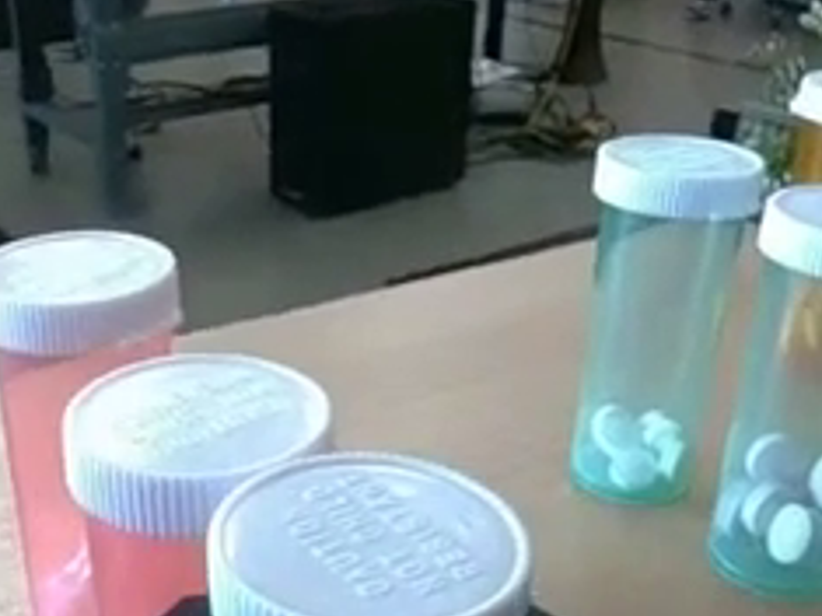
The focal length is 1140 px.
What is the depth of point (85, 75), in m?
3.687
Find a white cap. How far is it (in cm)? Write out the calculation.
Location: (369, 547)
Edge pixels: (211, 579), (529, 579)
Size in the image = 529 − 211 = 318 px
Physical size ≈ 2.5 cm
Depth = focal length × physical size ÷ size in the image = 1140 × 2.5 ÷ 318 = 9.0 cm
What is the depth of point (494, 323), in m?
0.279
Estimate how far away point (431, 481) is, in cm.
10.1
